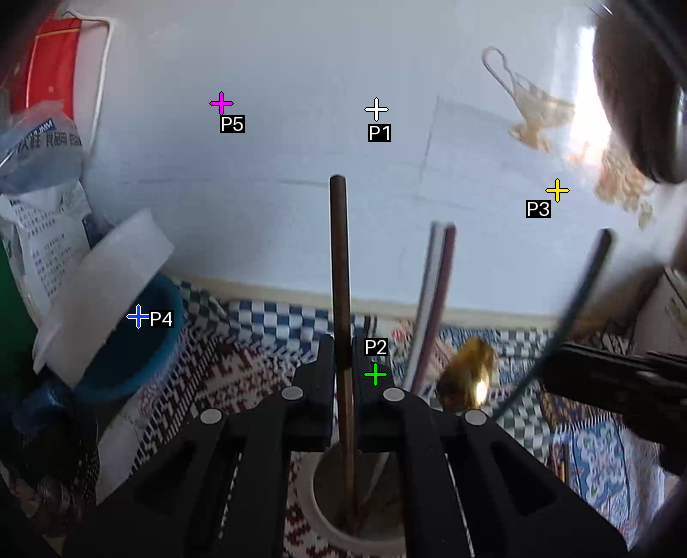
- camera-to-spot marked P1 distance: 17.8 centimetres.
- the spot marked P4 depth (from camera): 24.7 centimetres.
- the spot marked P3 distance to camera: 19.8 centimetres.
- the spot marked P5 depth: 17.3 centimetres.
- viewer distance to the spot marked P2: 9.4 centimetres.
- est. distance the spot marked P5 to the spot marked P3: 33.4 centimetres.
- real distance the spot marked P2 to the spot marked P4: 30.4 centimetres.
